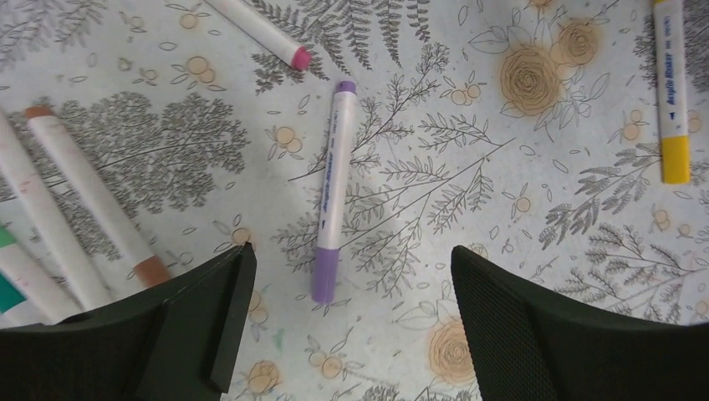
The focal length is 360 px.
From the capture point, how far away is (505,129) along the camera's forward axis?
8.65 inches

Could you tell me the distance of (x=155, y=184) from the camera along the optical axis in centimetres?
19.2

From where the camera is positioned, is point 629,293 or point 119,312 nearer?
point 119,312

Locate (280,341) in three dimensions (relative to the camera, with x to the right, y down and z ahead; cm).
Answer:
(-4.3, 7.8, 20.3)

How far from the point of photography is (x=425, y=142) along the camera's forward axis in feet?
0.698

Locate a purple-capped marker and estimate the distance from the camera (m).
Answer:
(332, 175), 0.200 m

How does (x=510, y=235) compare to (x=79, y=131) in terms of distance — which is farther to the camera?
(x=510, y=235)

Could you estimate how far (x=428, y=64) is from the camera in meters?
0.212

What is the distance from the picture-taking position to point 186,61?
19.3 cm

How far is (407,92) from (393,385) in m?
0.174

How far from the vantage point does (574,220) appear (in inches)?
8.95

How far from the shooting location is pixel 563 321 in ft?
0.228

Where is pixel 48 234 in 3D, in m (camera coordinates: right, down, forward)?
(-0.152, 0.015, 0.176)

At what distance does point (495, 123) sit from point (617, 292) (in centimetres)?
13.8

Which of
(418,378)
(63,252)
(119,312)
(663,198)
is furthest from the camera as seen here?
(663,198)

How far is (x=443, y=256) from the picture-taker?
216 mm

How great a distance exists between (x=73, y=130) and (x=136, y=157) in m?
0.034

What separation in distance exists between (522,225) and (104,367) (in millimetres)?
218
